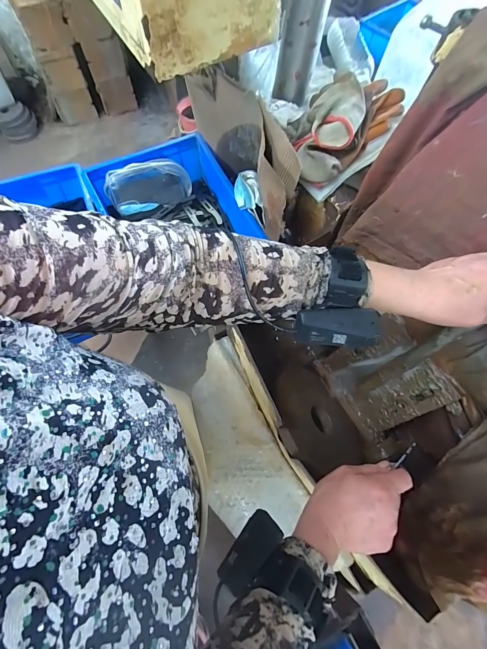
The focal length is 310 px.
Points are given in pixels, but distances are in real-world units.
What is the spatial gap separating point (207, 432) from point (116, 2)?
2.165ft

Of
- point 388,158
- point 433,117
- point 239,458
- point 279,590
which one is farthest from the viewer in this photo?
point 239,458

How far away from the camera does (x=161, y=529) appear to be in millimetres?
178

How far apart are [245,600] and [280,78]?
30.35 inches

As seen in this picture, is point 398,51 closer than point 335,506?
No

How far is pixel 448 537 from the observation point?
1.451ft

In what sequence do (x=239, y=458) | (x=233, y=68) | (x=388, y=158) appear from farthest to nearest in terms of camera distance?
1. (x=233, y=68)
2. (x=239, y=458)
3. (x=388, y=158)

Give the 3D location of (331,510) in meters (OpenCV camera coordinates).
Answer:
(0.093, 0.199, 0.334)

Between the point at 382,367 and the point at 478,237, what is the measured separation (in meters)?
0.221

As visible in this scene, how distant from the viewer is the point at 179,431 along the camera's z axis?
219 mm

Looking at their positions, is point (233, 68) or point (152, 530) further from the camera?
point (233, 68)

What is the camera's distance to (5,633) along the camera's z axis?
114 millimetres

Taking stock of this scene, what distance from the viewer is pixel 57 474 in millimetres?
149

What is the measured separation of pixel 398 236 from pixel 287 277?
23.5 cm

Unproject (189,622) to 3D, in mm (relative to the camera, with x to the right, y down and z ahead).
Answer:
(-32, 173, 176)

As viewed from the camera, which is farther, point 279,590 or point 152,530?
point 279,590

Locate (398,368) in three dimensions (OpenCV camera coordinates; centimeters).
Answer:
(22.8, 6.5, 47.1)

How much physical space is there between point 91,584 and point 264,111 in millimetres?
613

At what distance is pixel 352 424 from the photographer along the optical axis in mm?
568

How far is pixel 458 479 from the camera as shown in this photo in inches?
17.82

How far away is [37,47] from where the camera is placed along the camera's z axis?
4.834ft

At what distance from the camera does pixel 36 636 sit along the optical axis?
120mm
